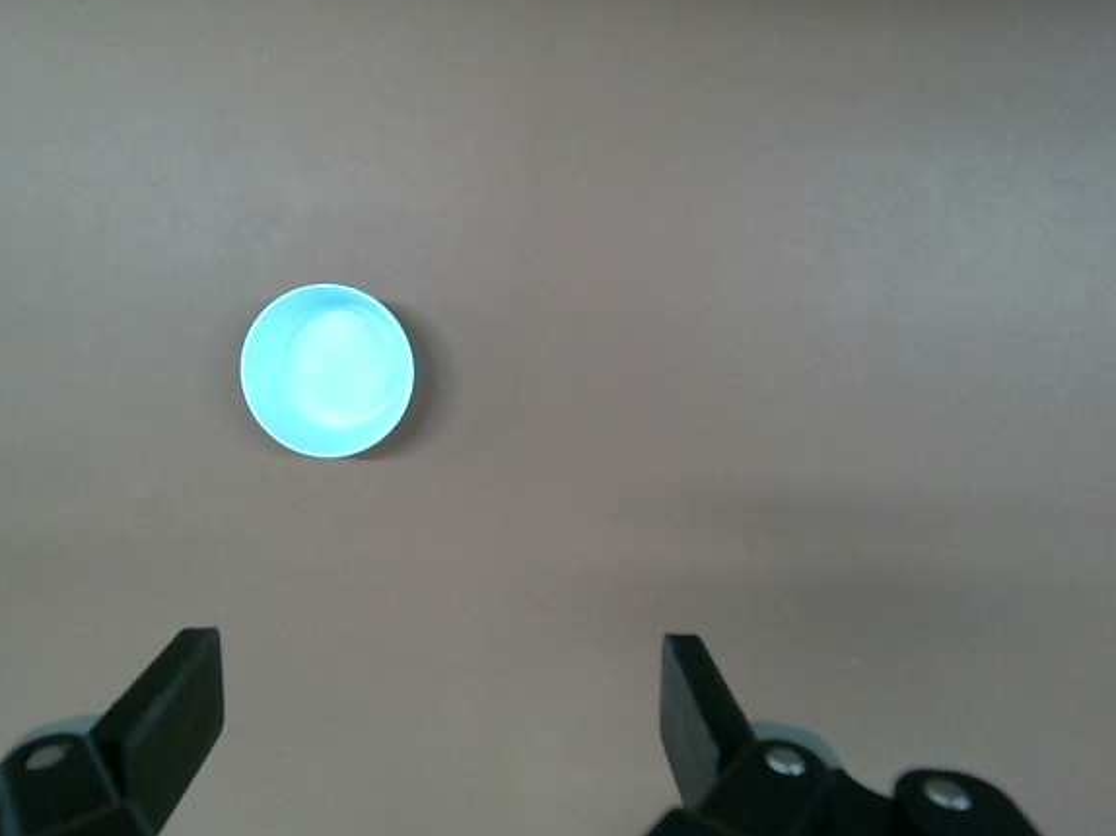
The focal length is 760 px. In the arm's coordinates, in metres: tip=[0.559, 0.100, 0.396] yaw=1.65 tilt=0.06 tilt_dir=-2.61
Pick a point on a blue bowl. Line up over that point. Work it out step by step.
Blue bowl: pixel (327, 372)
Spot straight below the gripper: (494, 424)
Offset right in the image ≈ -0.123 m
Offset up in the image ≈ 0.042 m
Image right, in the arm's axes = (cos(yaw), sin(yaw)) = (cos(1.65), sin(1.65)) = (-0.079, 0.997)
Image up, in the arm's axes = (-sin(yaw), cos(yaw)) = (-0.997, -0.079)
Move = offset right * image right + offset up * image up = -0.123 * (-0.079, 0.997) + 0.042 * (-0.997, -0.079) = (-0.032, -0.126) m
Target = tip + move = (0.559, 0.100) + (-0.032, -0.126) = (0.527, -0.026) m
Length of the move = sqrt((-0.032)^2 + (-0.126)^2) = 0.130 m
Lined up before the move (within 0.02 m)? 0.130 >= 0.02, so no
